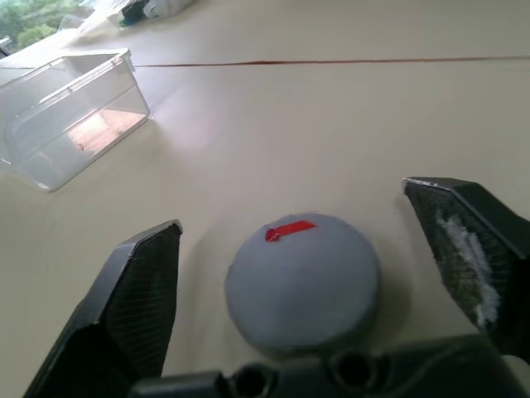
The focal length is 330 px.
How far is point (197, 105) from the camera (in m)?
0.23
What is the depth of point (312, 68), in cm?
21.3
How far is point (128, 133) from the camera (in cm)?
23.3
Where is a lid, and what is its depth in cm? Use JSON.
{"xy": [303, 280], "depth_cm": 8.5}
